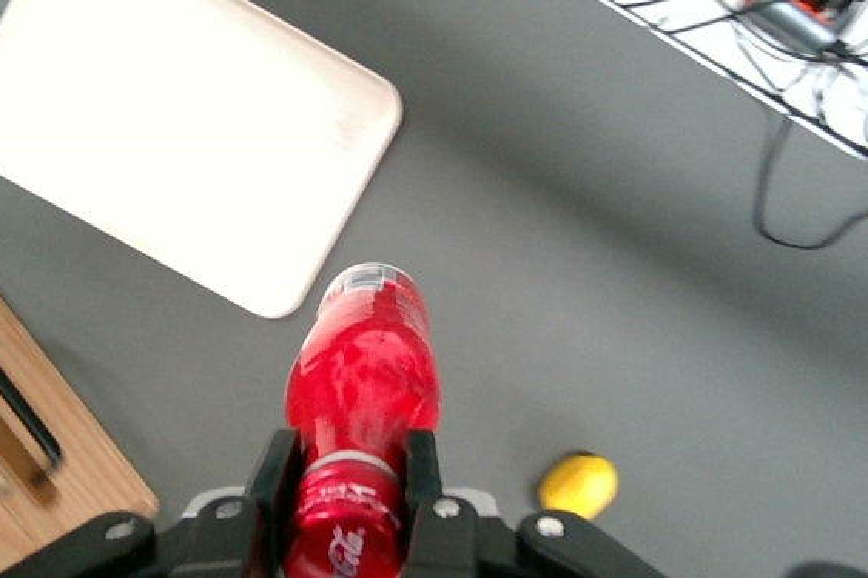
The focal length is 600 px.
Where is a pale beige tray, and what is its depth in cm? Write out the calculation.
Pixel: (144, 97)
Opposite edges: (1, 19), (350, 211)
Apparent size = √((350 - 1)² + (211 - 19)²) = 398 px
Physical size ≈ 39.0 cm
Depth = focal length × physical size / apparent size = 600 × 39.0 / 398 = 58.8 cm
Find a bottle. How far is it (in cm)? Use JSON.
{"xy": [363, 389], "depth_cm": 15.9}
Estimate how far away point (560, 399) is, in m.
0.629
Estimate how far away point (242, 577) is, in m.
0.087
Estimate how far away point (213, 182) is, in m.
0.597
